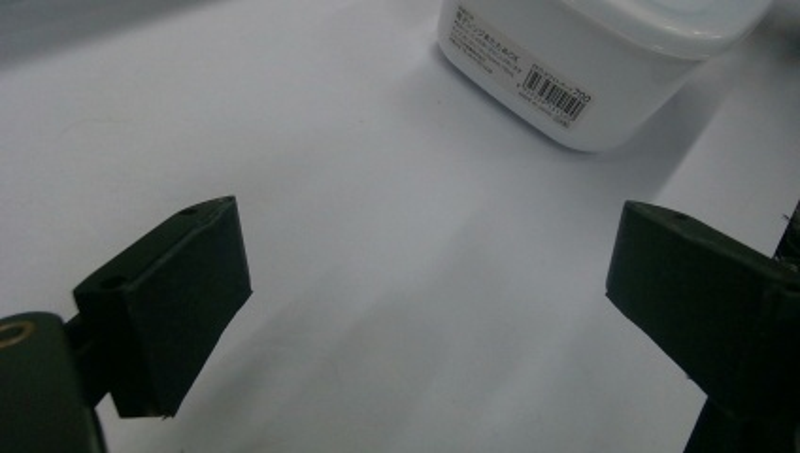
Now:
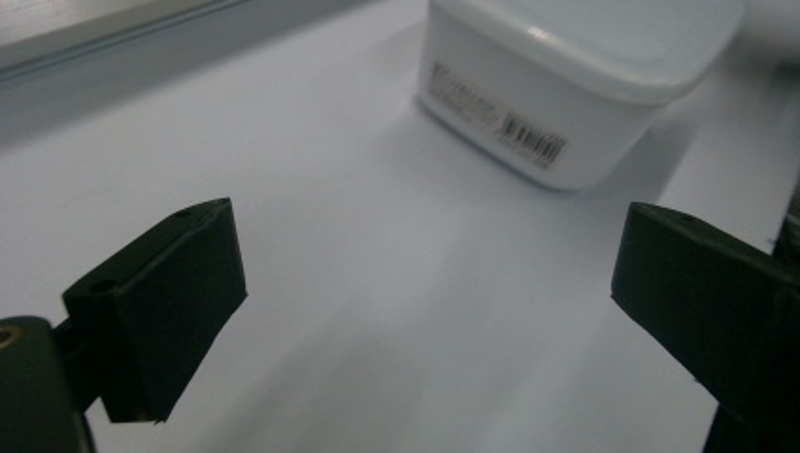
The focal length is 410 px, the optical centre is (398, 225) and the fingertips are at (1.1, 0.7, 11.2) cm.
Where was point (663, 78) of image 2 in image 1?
[704, 31]
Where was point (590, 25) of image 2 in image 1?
out of view
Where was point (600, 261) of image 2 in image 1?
[608, 235]
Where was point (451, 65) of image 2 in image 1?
[477, 10]
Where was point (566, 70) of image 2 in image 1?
[602, 18]
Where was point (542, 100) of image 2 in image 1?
[571, 52]
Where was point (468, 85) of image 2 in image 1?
[493, 33]
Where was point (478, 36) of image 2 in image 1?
out of view
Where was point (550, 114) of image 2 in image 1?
[578, 67]
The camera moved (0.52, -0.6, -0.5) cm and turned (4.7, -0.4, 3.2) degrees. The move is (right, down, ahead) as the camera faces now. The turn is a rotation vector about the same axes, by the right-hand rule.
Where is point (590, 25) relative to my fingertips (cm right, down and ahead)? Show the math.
Match in image 1: out of view, so can't triangulate
Depth by eye ≈ 14.8 cm
Right of the camera = (x − centre x) × depth / focal length = (590 − 398) × 14.8 / 410 = 6.9 cm
Down from the camera = (y − centre y) × depth / focal length = (25 − 225) × 14.8 / 410 = -7.2 cm
Offset = (right, down, depth) − fingertips = (6.9, -7.2, 14.8) − (1.1, 0.7, 11.2) = (5.8, -7.9, 3.6) cm
Would closing now pinch that exact spot? no
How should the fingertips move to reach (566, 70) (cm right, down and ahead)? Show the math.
Match in image 1: (602, 18)
Lens distortion: small
Corrected for the turn = (602, 18) rotated by (-4.7, 0.4, -3.2) degrees = (587, 47)
Disparity in y = 47 − 70 = -23 px
Pixels from centre = 47 − 225 = -178 px
Depth = (focal length × move down − pixels from centre × move ahead) / disparity = (410 × (-0.6) − (-178) × (-0.5)) / (-23) = (-246 − 89) / (-23) = -335 / (-23) = 14.6 cm
Right of the camera = (x − centre x) × depth / focal length = (566 − 398) × 14.6 / 410 = 6.0 cm
Down from the camera = (y − centre y) × depth / focal length = (70 − 225) × 14.6 / 410 = -5.5 cm
Offset = (right, down, depth) − fingertips = (6.0, -5.5, 14.6) − (1.1, 0.7, 11.2) = (4.9, -6.2, 3.4) cm
Would closing now pinch that exact spot? no
